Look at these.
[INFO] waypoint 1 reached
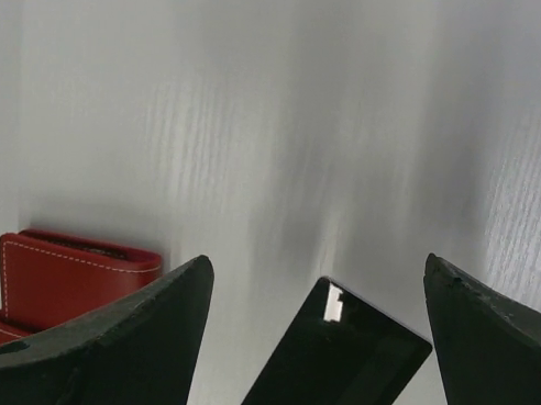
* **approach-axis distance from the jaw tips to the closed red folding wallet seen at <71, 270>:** 1.6 cm
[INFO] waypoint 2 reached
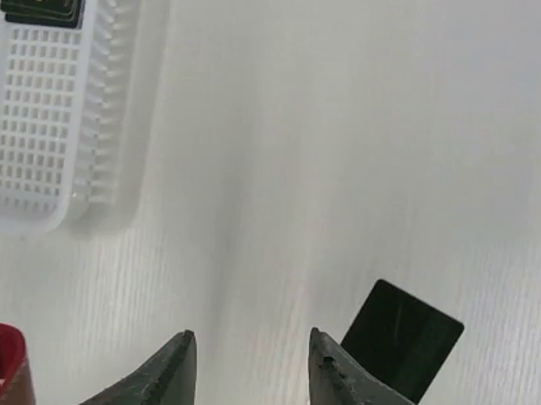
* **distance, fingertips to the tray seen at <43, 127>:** 24.6 cm
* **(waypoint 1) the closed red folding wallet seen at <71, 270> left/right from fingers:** 10.6 cm left
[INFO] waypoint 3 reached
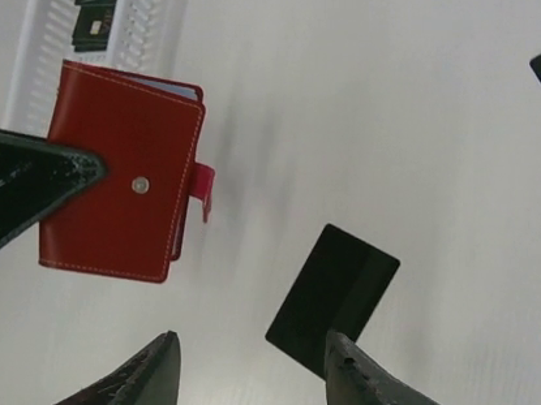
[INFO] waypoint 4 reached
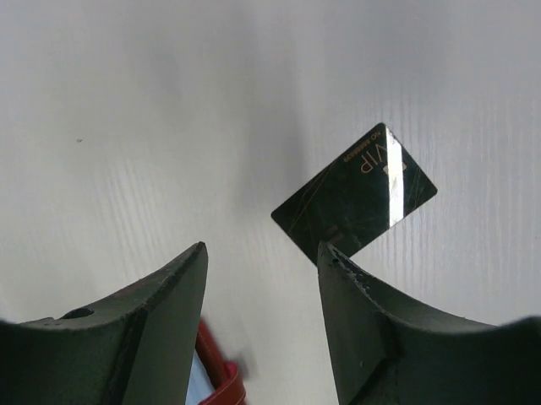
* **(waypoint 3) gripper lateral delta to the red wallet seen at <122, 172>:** 7.0 cm left
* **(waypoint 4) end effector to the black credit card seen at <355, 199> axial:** 4.9 cm
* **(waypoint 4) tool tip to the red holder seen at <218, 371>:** 13.6 cm
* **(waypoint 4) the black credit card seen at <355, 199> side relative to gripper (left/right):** right
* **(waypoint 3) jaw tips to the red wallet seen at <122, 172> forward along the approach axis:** 13.2 cm
